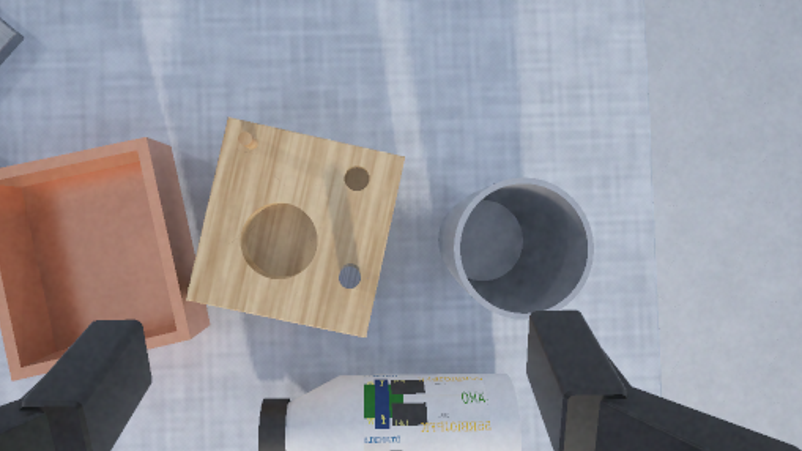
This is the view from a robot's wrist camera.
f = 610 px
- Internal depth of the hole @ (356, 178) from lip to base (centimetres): 1.0
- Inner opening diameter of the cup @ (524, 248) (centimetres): 5.5
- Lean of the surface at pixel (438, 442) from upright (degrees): 88
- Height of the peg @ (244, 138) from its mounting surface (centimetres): 1.8
